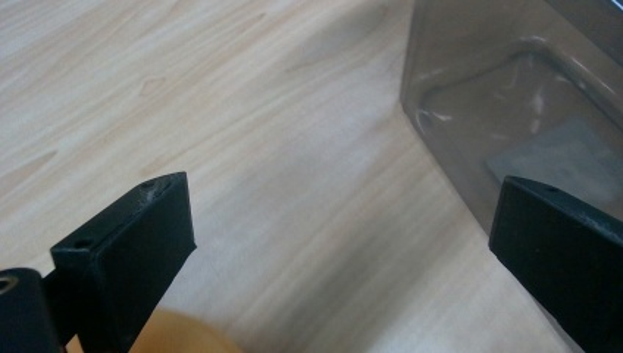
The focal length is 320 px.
**Question:** depth of the surface at 275,240
**Answer:** Its depth is about 0.177 m.

**Question:** Depth reading at the surface at 346,49?
**Answer:** Somewhere near 0.231 m.

**Question:** What's the distance between the surface at 275,240 and the surface at 296,166?
**Answer:** It comes to 0.046 m.

